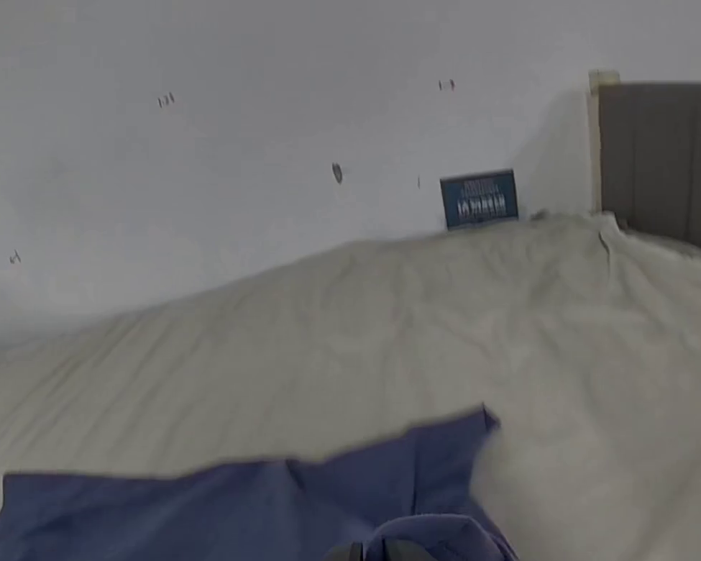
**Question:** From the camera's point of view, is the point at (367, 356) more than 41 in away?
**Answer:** no

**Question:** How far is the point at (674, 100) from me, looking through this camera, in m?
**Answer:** Around 0.483 m.

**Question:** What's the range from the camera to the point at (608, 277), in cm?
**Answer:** Its depth is about 50.9 cm.

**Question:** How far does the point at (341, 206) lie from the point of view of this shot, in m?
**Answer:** Somewhere near 0.947 m.

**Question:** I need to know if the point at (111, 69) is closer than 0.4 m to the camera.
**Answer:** no

